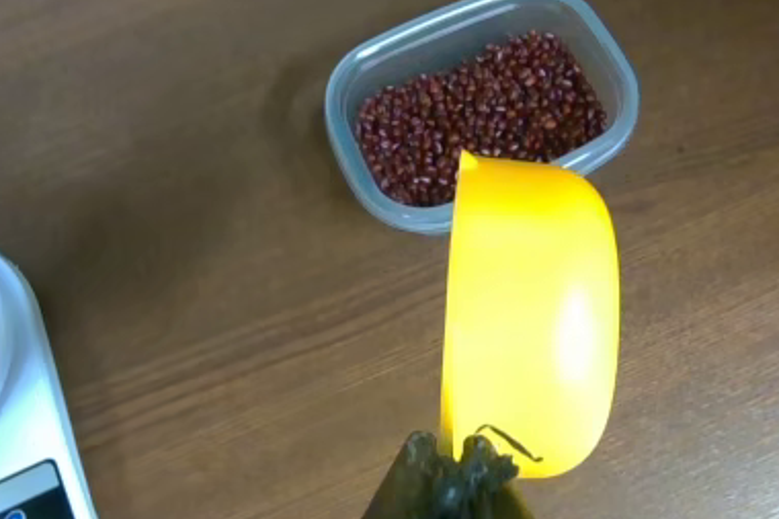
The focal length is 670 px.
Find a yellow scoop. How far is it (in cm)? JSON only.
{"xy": [531, 329], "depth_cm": 9.5}
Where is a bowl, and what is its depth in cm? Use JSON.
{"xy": [441, 40], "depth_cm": 38.2}
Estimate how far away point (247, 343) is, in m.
0.384
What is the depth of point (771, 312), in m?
0.384
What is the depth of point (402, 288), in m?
0.394
